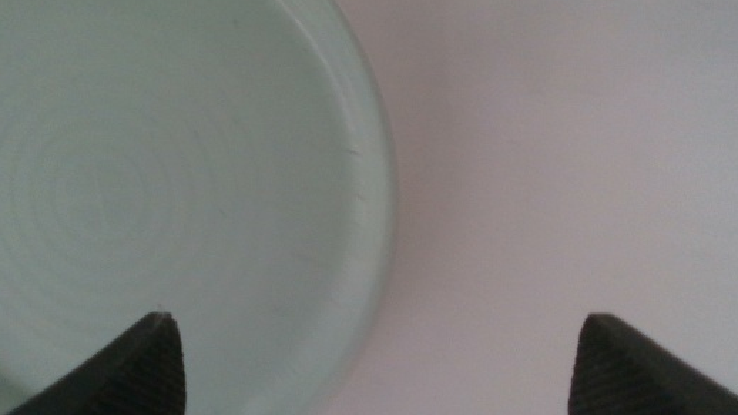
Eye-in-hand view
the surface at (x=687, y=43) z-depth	7.3 inches
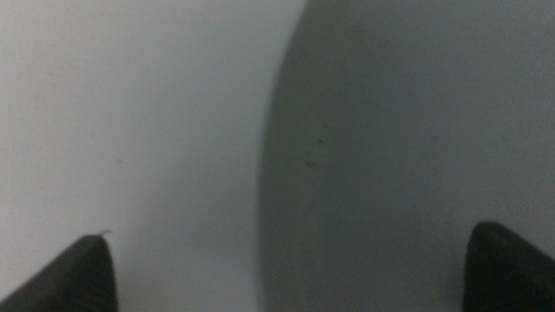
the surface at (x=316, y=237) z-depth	5.2 inches
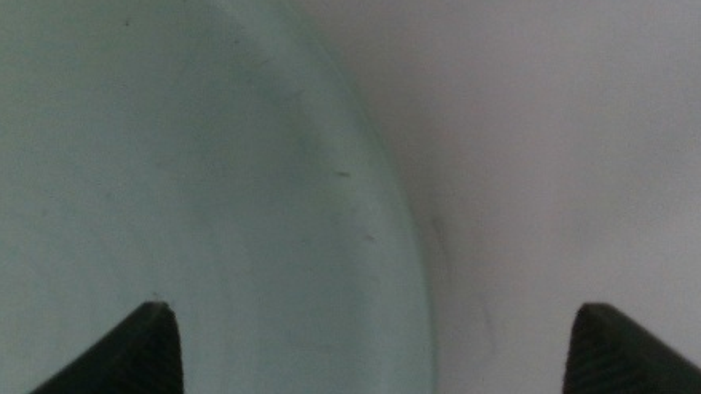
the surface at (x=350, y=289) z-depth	5.5 inches
